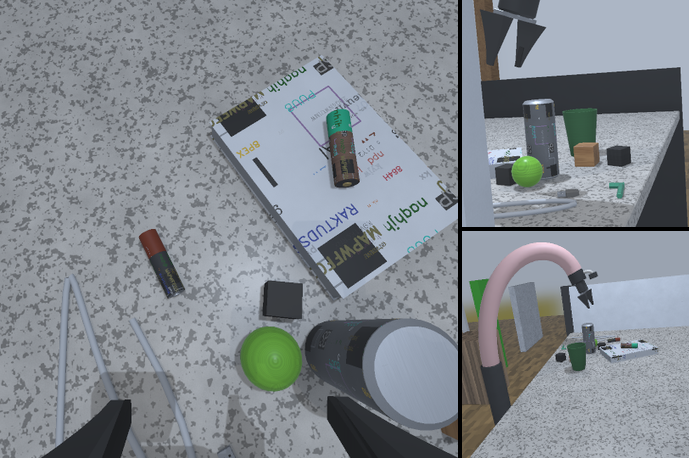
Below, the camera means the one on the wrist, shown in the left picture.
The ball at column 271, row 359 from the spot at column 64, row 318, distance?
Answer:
189 mm
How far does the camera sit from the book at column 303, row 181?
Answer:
319 mm
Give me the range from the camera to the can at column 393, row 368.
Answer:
175 mm
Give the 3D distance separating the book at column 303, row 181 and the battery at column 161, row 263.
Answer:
152 mm
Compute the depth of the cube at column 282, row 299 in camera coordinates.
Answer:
285 mm
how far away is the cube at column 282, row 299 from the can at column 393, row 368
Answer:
118 mm
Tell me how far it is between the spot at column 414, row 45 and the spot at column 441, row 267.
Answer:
253 mm
